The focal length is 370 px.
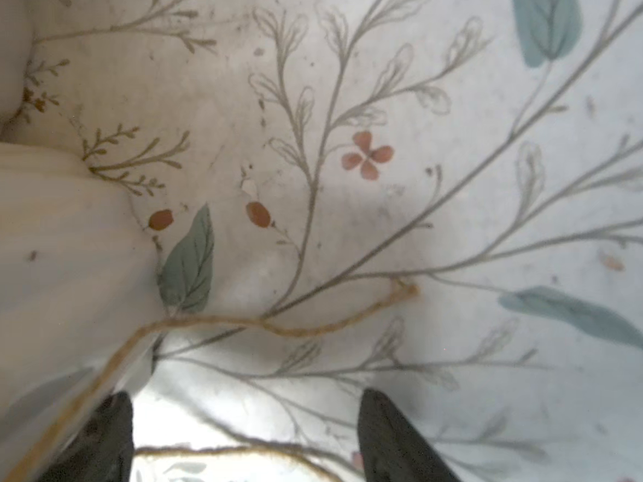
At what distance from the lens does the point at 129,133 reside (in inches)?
4.01

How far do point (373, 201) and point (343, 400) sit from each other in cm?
5.3

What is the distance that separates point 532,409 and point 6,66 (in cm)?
17.1

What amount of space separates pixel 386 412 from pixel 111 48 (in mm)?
118

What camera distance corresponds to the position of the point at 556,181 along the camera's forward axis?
3.92 inches

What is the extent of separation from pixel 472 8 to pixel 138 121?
9.4 centimetres

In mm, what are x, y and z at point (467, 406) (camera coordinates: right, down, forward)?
(36, 40, 110)

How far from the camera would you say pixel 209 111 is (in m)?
0.100

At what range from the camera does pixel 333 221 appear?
104mm

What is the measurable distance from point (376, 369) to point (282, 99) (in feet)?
0.244

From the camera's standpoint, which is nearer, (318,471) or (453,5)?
(453,5)

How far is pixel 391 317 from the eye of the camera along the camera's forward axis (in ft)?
0.352

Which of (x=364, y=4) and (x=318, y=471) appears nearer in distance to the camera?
(x=364, y=4)

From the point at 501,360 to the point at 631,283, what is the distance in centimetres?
3.3

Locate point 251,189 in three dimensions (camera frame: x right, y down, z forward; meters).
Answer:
(-0.021, -0.014, 0.103)

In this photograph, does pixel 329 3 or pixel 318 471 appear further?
pixel 318 471

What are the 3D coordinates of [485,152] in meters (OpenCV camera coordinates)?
(0.039, -0.021, 0.099)

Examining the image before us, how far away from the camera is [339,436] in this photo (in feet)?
0.373

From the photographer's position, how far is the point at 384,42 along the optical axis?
9.5 cm

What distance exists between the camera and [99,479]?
7.3cm

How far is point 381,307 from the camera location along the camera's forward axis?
107mm
